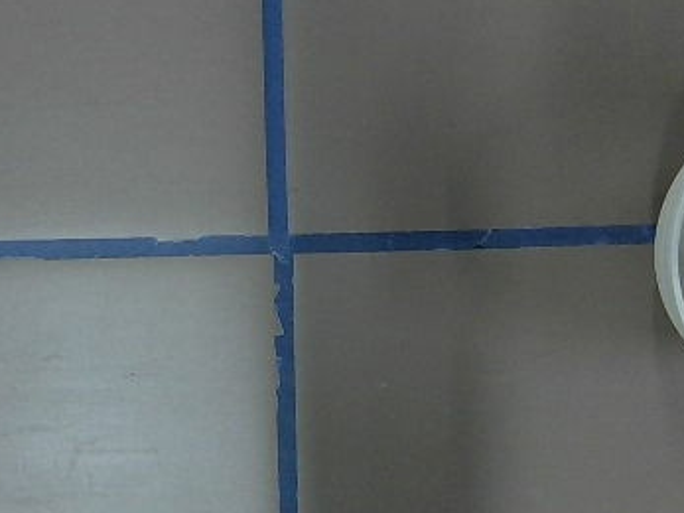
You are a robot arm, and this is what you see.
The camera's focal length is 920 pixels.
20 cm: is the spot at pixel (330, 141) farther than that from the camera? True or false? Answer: True
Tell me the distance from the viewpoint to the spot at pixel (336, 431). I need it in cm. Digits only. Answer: 48.2
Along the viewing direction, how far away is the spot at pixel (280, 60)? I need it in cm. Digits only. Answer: 45.6
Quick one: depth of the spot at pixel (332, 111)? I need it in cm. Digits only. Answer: 46.1
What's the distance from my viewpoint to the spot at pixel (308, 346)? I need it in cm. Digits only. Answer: 47.5
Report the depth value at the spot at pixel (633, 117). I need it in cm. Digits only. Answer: 47.2
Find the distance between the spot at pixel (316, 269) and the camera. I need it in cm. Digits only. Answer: 47.1
